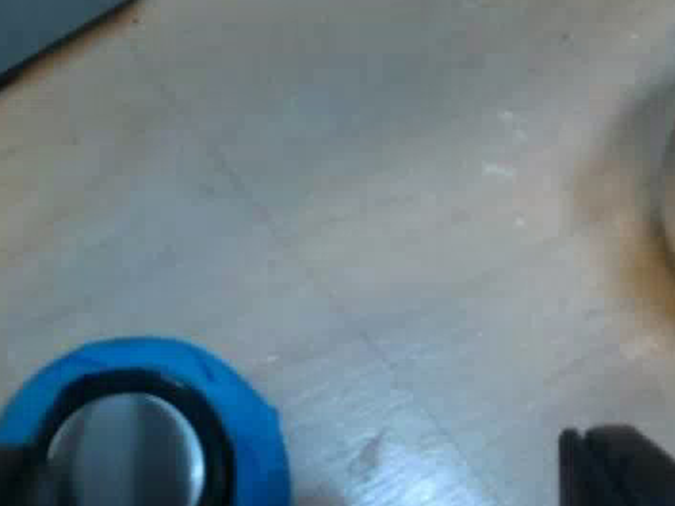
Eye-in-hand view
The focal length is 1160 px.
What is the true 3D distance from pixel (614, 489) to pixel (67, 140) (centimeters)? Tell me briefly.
About 13.4 cm apart.
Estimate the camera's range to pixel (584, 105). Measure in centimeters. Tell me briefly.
Depth: 22.6 cm.
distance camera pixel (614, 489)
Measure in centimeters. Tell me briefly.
Close to 10.3 cm.
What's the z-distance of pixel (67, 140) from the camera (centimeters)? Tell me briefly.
20.8 cm from the camera.
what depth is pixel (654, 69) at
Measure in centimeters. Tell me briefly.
Approximately 23.1 cm.
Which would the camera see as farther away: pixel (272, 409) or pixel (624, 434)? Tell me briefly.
Pixel (272, 409).
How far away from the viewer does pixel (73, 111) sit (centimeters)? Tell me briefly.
I'd estimate 20.9 cm.
